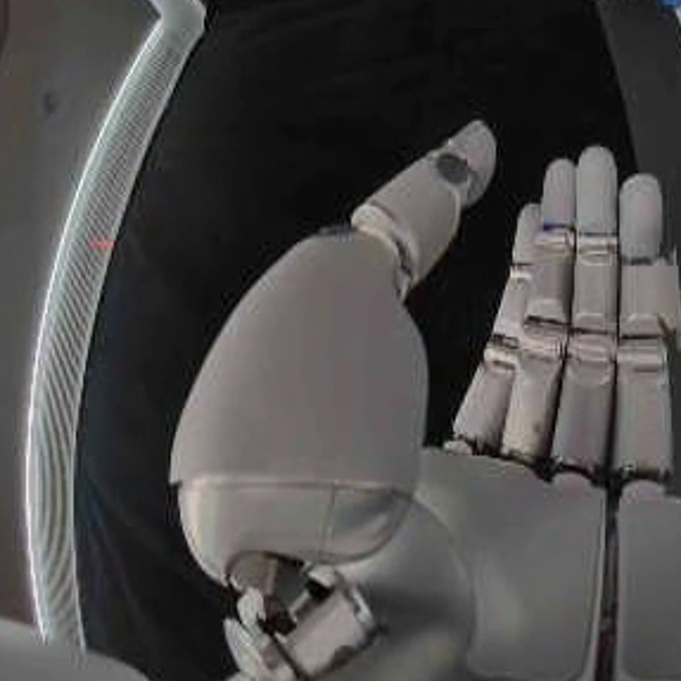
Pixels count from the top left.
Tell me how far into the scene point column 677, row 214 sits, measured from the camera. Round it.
7 in
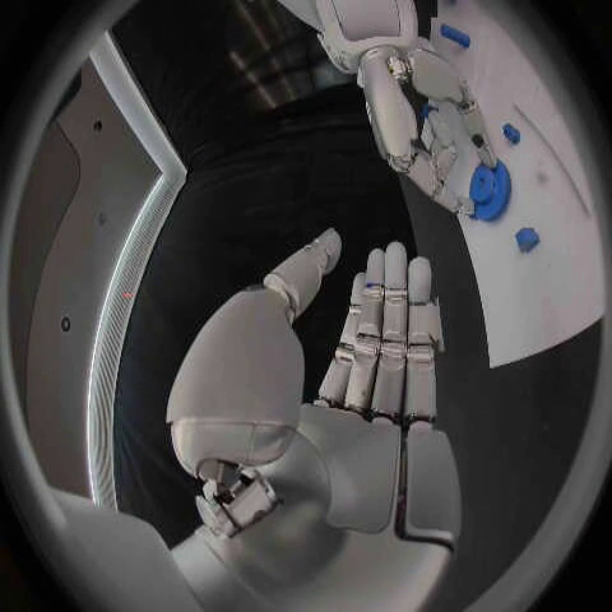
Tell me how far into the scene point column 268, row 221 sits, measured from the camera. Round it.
33 in
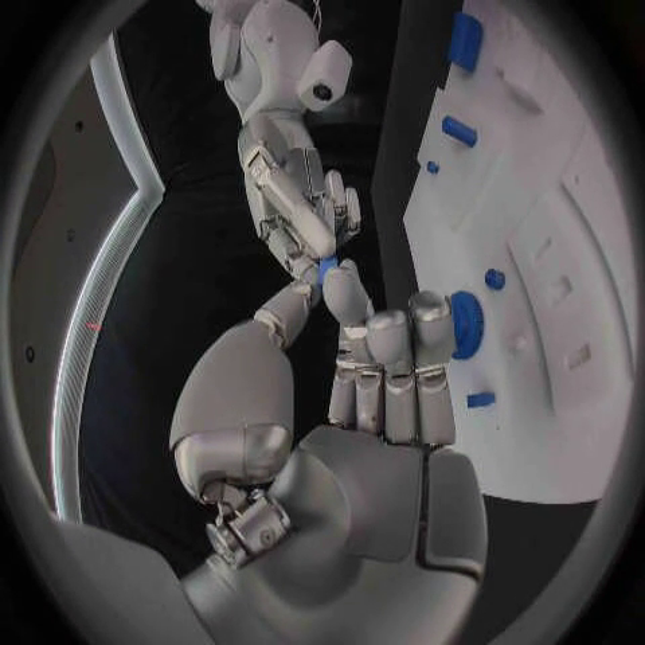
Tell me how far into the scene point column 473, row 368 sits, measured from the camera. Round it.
6 in
